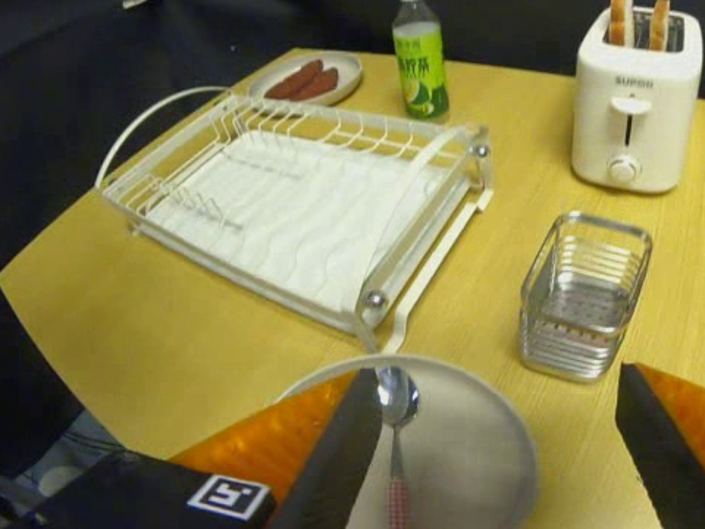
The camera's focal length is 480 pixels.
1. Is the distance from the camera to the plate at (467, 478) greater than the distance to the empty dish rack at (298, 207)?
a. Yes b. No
b.
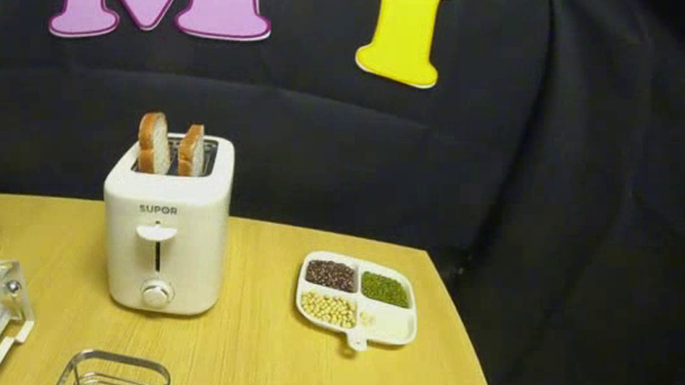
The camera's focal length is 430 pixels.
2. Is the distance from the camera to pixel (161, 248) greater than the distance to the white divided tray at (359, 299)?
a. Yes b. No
b.
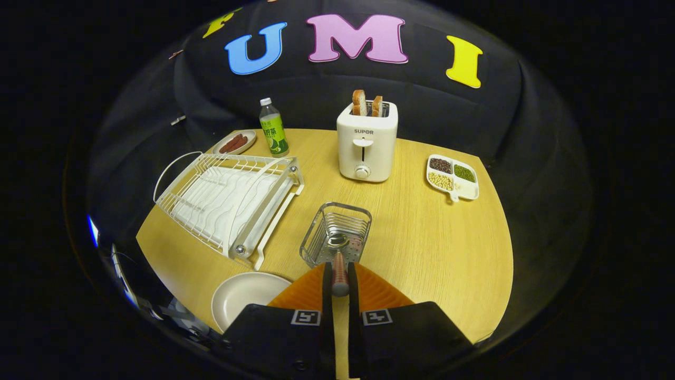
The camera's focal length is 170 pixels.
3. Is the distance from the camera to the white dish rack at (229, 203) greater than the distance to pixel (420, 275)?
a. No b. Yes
b.
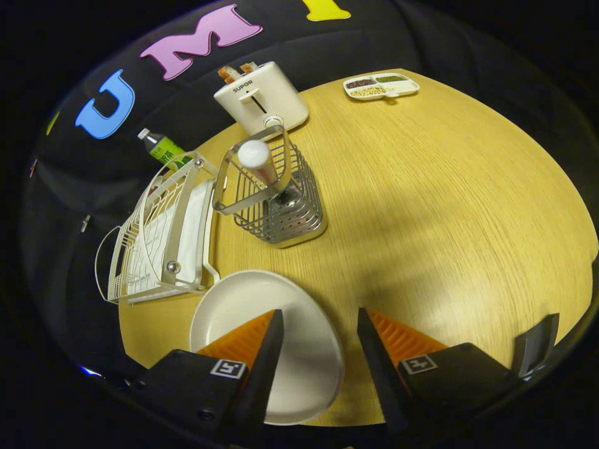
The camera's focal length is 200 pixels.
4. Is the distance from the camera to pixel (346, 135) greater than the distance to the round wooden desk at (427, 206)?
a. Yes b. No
a.
